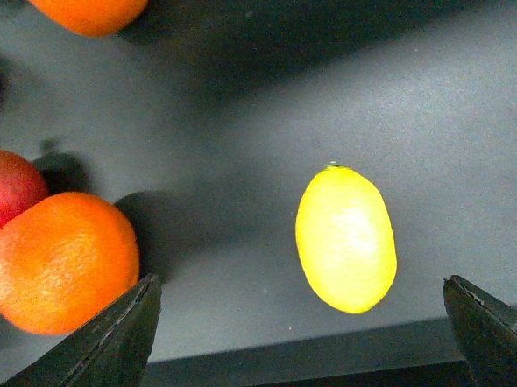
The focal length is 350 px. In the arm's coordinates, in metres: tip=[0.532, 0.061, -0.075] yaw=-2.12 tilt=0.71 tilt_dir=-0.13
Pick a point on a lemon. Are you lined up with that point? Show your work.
Lemon: pixel (347, 238)
Going straight down, the gripper lands at: (338, 272)
Gap right in the image ≈ 0.005 m
Gap up in the image ≈ 0.017 m
Image right, in the arm's axes = (cos(yaw), sin(yaw)) = (cos(-2.12), sin(-2.12)) = (-0.522, -0.853)
Image up, in the arm's axes = (-sin(yaw), cos(yaw)) = (0.853, -0.522)
Move = gap right × image right + gap up × image up = 0.005 × (-0.522, -0.853) + 0.017 × (0.853, -0.522) = (0.012, -0.013) m
Goal = tip + move = (0.532, 0.061) + (0.012, -0.013) = (0.544, 0.048) m
Length of the move = √(0.012² + (-0.013)²) = 0.018 m
Lined up (within 0.02 m)? 0.018 < 0.02, so yes
